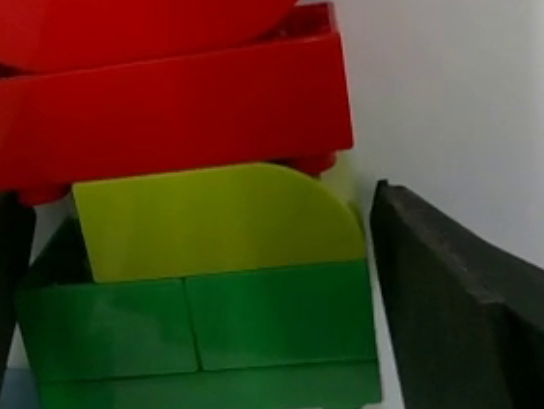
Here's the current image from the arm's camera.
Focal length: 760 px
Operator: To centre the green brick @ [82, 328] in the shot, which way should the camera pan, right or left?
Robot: left
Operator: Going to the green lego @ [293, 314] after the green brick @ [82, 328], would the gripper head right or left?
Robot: right
